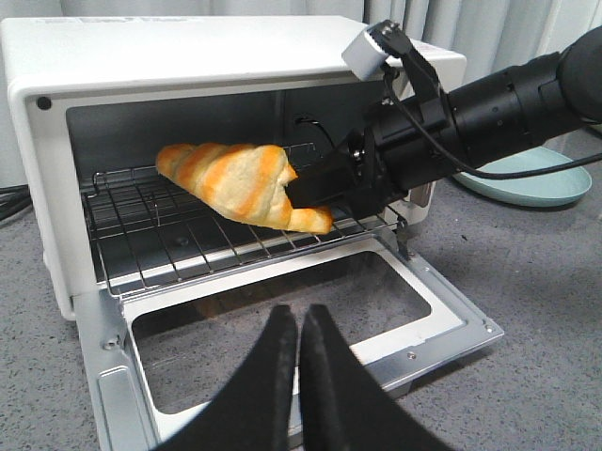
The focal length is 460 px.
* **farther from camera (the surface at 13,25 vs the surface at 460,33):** The surface at 460,33
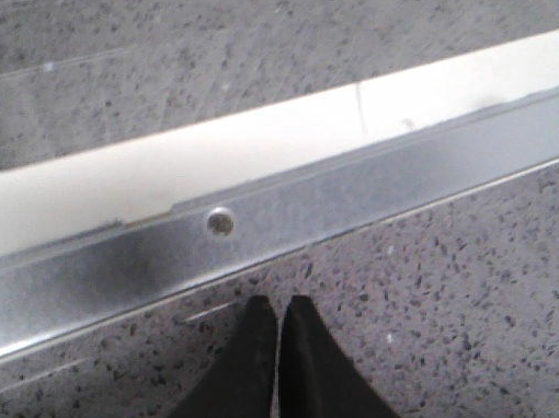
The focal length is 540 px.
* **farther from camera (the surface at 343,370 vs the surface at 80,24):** The surface at 80,24
